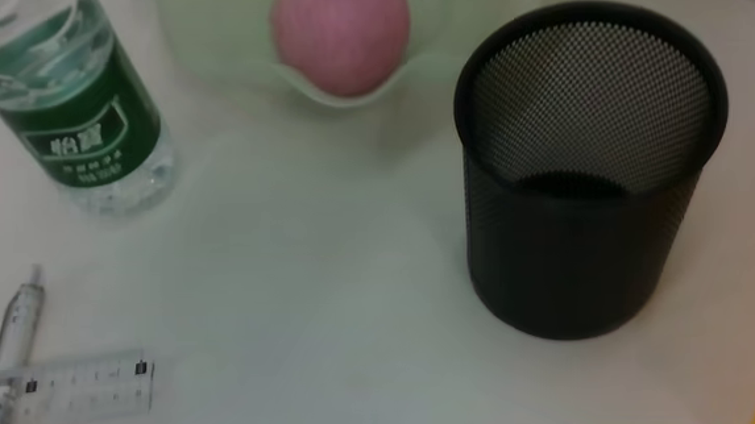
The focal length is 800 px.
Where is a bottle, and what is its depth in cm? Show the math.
Location: (55, 87)
Endpoints: (4, 119), (116, 35)
Apparent size = sqrt((116 - 4)**2 + (119 - 35)**2) = 140 px
Real size ~ 5.5 cm
Depth = focal length * real size / apparent size = 800 * 5.5 / 140 = 31.4 cm
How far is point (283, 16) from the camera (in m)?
0.365
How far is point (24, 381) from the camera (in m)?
0.353
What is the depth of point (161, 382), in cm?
34.3
